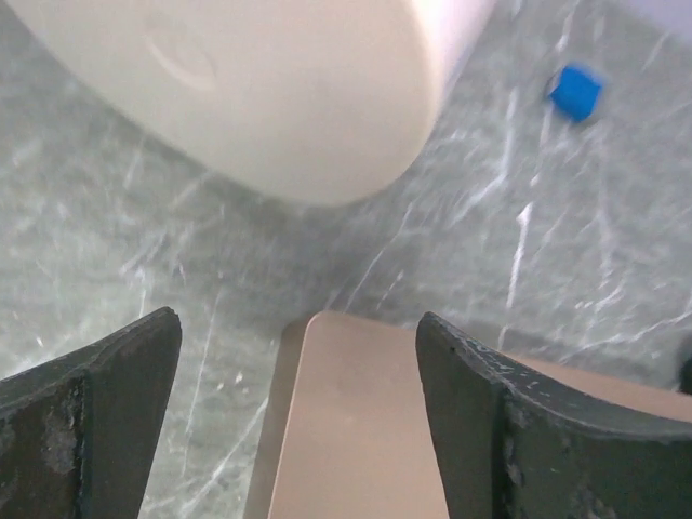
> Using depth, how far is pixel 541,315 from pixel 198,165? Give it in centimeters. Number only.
30.5
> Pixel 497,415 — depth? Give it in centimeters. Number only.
8.6
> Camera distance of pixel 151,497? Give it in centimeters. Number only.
28.1
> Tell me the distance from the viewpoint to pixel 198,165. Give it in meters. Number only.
0.329
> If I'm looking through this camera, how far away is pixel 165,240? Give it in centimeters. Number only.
31.2
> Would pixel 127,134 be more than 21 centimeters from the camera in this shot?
yes
